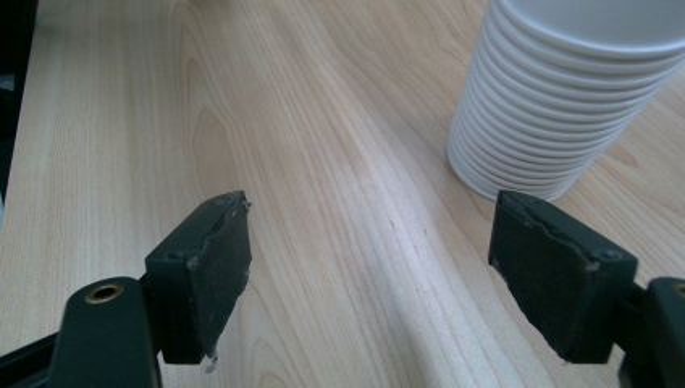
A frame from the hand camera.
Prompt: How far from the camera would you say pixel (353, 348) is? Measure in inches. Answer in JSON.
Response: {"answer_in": 6.1}

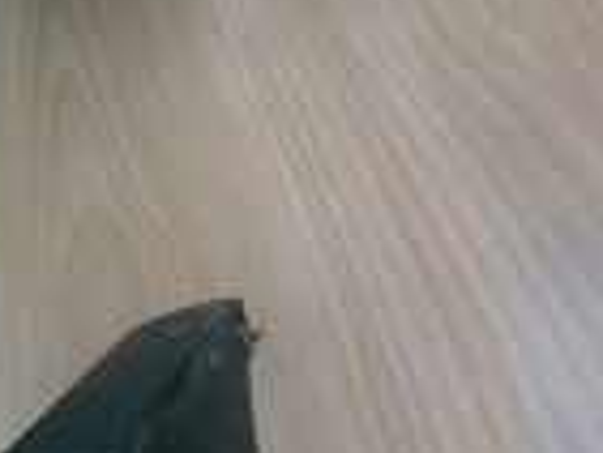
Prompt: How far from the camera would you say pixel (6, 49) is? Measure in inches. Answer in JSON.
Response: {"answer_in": 12.8}

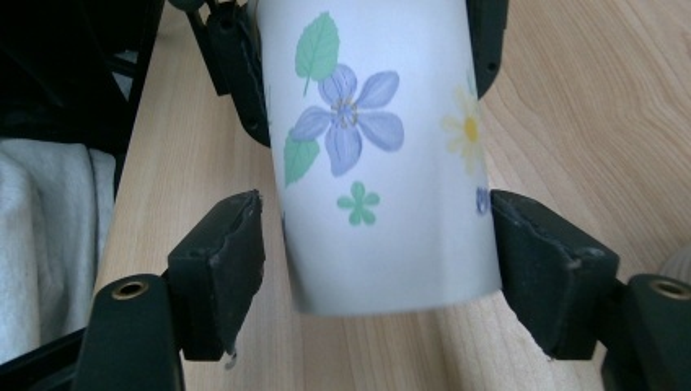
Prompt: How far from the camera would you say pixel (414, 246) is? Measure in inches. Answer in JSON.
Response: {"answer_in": 2.7}

